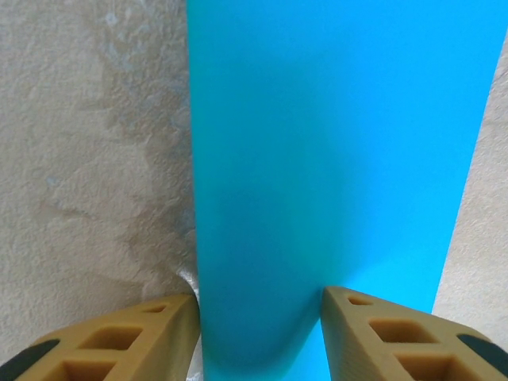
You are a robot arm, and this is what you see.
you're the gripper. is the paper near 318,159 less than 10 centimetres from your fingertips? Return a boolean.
True
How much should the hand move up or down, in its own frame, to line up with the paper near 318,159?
Up by 4.3 centimetres
